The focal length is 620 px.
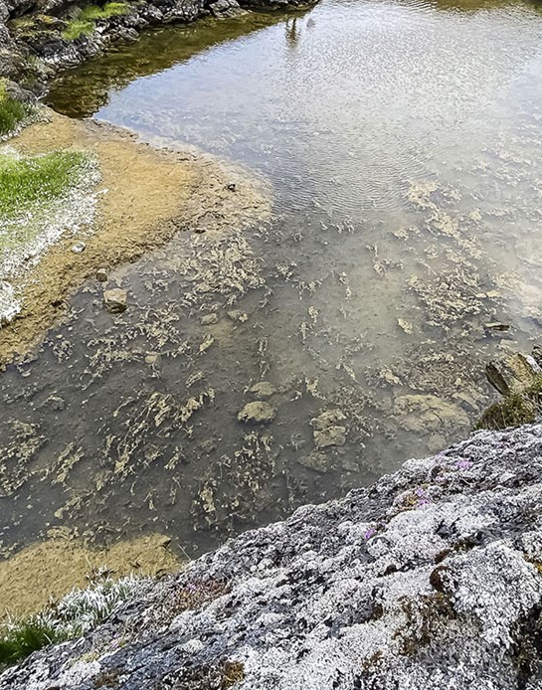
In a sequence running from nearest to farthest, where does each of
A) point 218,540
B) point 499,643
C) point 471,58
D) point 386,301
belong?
point 499,643 < point 218,540 < point 386,301 < point 471,58

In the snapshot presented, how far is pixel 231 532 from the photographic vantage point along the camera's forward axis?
12.9m

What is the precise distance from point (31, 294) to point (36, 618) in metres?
9.74

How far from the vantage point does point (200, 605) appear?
8.70 m

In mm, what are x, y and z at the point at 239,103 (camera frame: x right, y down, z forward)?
(-1659, -12702, 30927)

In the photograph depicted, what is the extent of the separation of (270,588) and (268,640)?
1440mm

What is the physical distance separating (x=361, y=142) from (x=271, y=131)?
4424 millimetres

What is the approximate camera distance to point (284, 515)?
1311 centimetres

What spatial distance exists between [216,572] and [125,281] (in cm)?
1140

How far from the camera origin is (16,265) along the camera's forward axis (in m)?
19.1

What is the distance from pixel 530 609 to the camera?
20.0ft

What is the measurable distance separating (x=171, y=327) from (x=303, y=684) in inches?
486

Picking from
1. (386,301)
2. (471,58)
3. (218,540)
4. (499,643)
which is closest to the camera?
(499,643)

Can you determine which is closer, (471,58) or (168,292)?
(168,292)

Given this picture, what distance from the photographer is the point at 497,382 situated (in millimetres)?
15521

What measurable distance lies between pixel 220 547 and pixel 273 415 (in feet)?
12.6

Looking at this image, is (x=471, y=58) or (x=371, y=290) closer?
(x=371, y=290)

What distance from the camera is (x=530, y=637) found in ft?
19.6

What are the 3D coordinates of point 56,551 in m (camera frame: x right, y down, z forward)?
(-4.11, 3.82, 12.81)

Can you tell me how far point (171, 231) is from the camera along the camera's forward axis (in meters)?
21.2

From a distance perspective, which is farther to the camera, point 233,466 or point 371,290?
point 371,290

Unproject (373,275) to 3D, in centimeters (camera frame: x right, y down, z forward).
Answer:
(319, -225, 1906)

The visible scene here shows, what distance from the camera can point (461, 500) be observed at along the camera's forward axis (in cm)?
858
